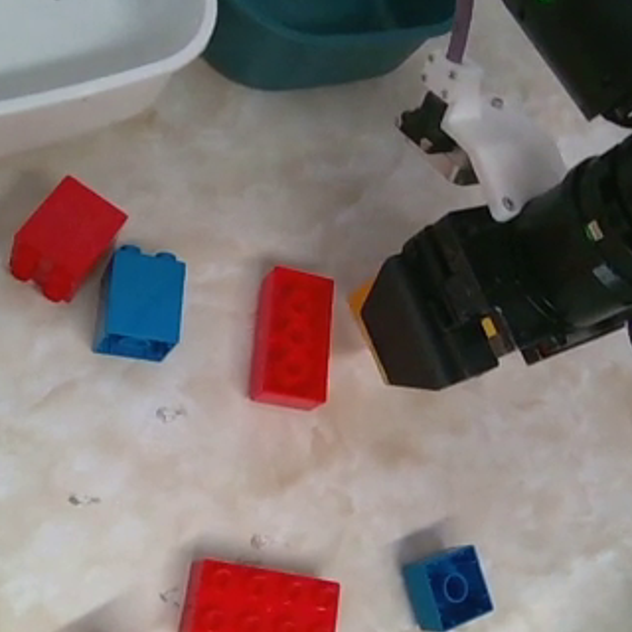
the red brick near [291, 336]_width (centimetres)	3.7
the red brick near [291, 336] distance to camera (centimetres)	36.9
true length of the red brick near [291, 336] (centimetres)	6.7
